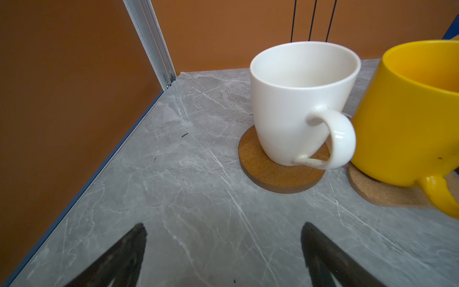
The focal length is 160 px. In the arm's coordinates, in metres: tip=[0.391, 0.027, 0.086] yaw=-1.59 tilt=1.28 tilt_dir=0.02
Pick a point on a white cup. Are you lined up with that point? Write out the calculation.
White cup: pixel (293, 99)
Going straight down, the gripper lands at: (234, 264)
Offset right in the image ≈ 0.056 m
Offset up in the image ≈ 0.067 m
Image right, in the arm's axes = (cos(yaw), sin(yaw)) = (cos(-1.59), sin(-1.59)) = (-0.019, -1.000)
Image up, in the arm's axes = (-sin(yaw), cos(yaw)) = (1.000, -0.019)
Move = offset right × image right + offset up × image up = 0.056 × (-0.019, -1.000) + 0.067 × (1.000, -0.019) = (0.066, -0.057) m
New position = tip + move = (0.391, 0.027) + (0.066, -0.057) = (0.457, -0.030) m
Length of the move = √(0.066² + (-0.057)²) = 0.087 m
Lined up (within 0.02 m)? 0.087 ≥ 0.02, so no
